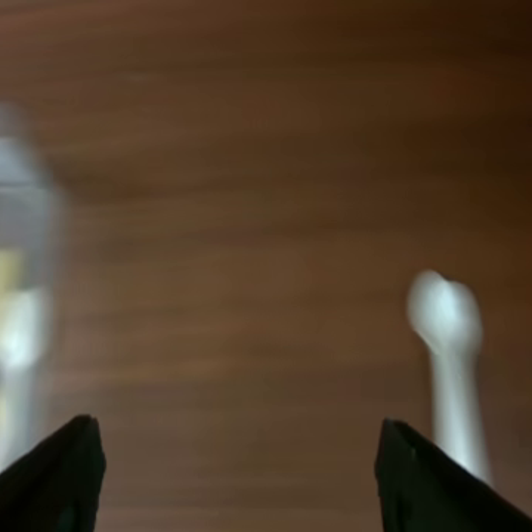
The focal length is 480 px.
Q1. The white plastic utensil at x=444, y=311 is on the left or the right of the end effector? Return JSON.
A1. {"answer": "right"}

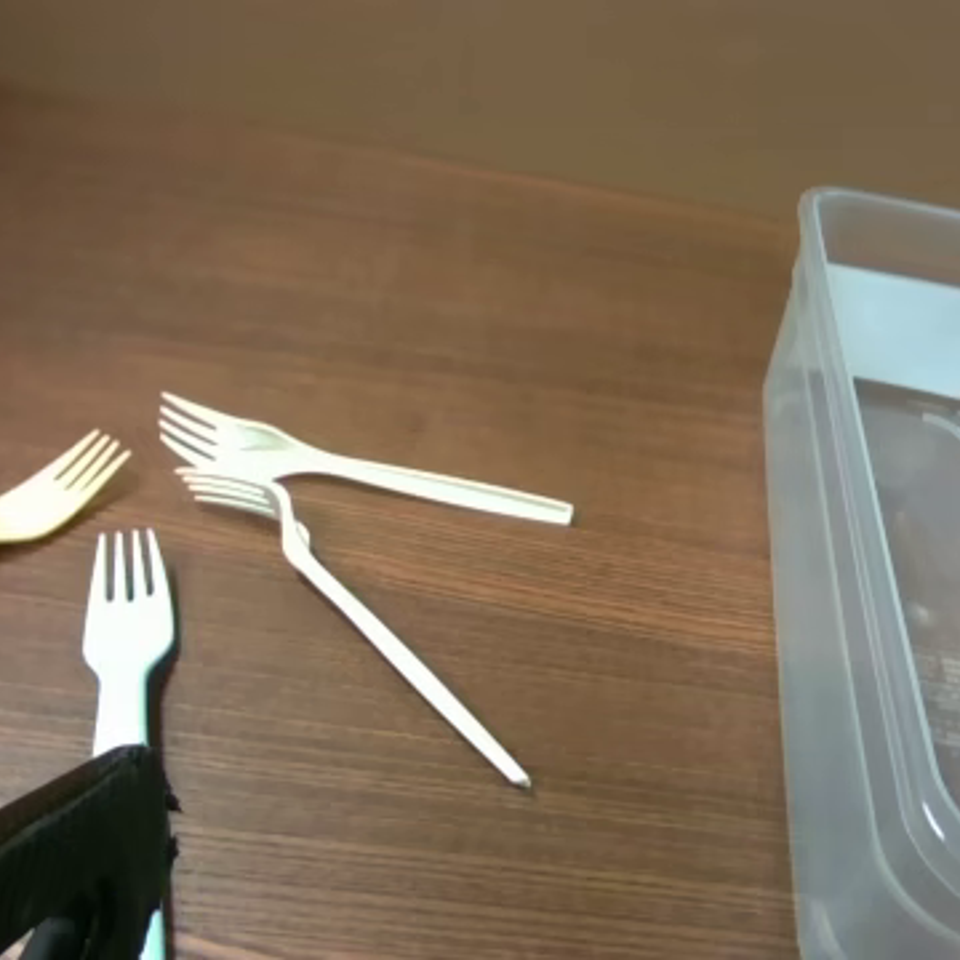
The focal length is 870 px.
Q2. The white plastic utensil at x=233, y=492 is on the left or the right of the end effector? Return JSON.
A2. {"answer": "left"}

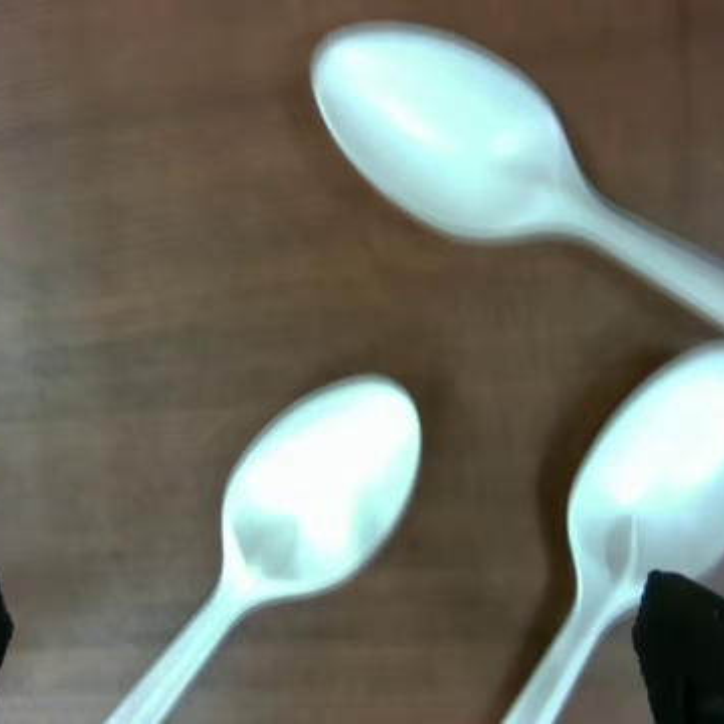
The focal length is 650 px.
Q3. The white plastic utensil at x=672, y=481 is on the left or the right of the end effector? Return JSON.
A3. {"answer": "right"}

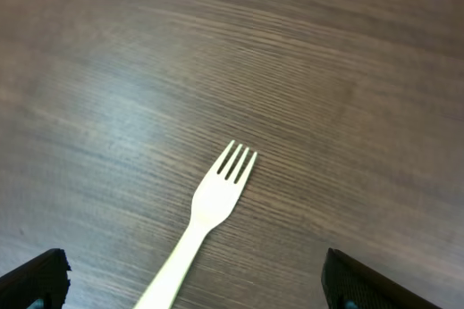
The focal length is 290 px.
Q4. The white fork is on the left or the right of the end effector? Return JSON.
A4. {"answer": "right"}

